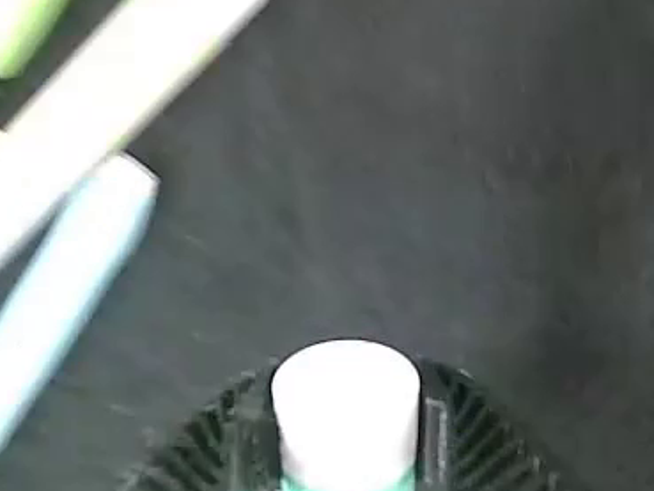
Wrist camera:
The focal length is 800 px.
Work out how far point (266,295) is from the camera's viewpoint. 19 centimetres
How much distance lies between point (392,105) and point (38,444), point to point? 13 centimetres
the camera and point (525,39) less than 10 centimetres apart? no
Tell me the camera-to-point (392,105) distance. 17 centimetres
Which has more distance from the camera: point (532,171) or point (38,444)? point (38,444)
